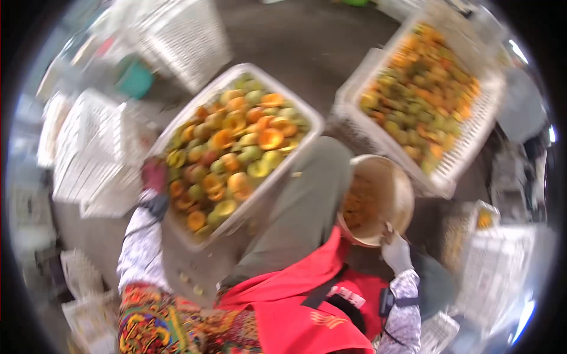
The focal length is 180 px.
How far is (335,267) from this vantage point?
372mm

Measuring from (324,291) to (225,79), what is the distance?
0.644m

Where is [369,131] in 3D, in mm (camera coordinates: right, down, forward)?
(252, -160, 469)

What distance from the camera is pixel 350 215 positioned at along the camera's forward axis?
696mm

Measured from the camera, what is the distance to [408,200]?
1.488 feet

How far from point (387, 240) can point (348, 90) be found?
438 millimetres

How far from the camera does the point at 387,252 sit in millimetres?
366

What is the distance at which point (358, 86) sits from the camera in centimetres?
43.9

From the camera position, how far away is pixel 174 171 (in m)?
0.473

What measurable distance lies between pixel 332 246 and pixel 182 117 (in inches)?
22.34

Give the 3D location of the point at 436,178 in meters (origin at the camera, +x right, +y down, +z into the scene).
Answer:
(0.443, -0.024, 0.382)

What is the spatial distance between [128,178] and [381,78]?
0.936 m

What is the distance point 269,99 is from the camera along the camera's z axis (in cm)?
48.1

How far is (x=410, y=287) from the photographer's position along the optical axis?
0.916ft

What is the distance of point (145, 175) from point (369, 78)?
698 mm

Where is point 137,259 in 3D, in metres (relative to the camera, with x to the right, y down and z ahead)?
(-0.248, 0.126, 0.220)

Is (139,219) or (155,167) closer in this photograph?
(139,219)

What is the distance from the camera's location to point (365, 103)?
17.03 inches

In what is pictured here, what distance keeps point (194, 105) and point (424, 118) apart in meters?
0.701
